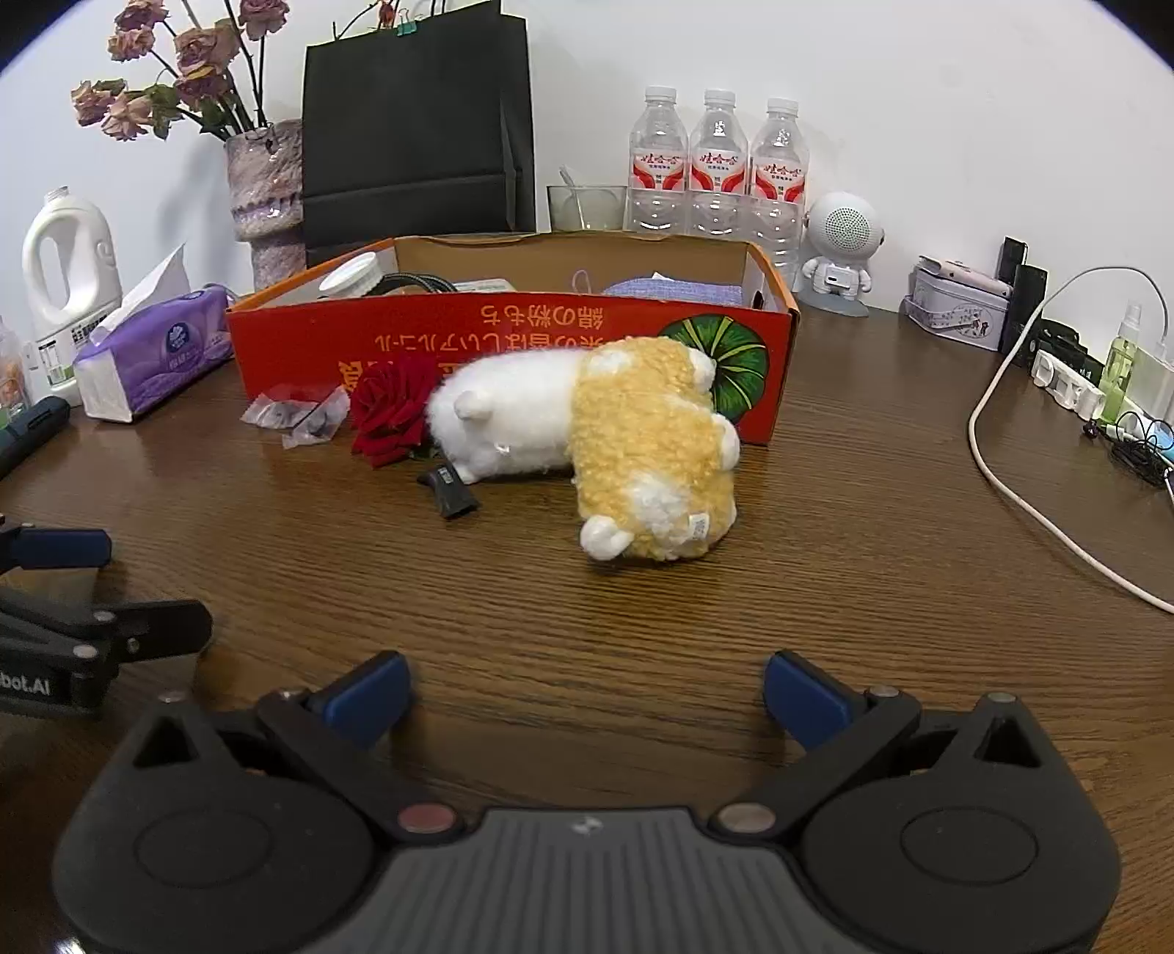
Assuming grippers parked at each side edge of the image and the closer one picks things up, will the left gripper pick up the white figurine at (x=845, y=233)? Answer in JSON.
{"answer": "no"}
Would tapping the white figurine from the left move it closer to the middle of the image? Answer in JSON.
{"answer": "no"}
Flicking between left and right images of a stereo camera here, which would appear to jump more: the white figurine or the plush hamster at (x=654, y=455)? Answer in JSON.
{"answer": "the plush hamster"}
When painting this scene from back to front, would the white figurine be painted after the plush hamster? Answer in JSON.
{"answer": "no"}
